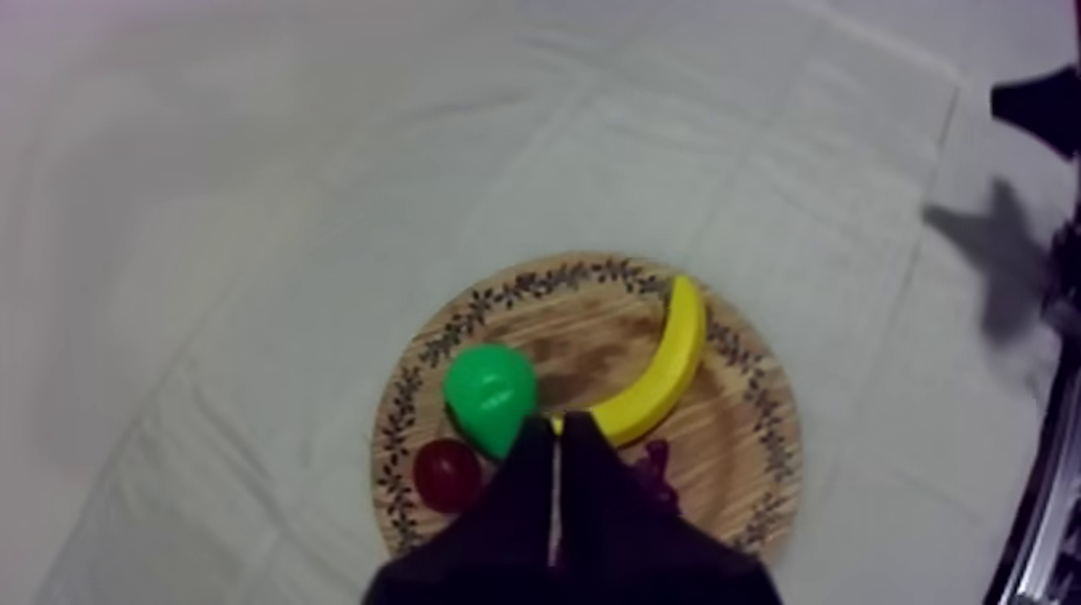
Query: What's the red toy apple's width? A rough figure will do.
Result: 5 cm
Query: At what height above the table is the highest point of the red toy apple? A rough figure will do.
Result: 5 cm
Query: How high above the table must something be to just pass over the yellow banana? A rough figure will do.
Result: 4 cm
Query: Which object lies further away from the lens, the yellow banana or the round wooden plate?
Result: The round wooden plate
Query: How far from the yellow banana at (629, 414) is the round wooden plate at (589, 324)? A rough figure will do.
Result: 10 cm
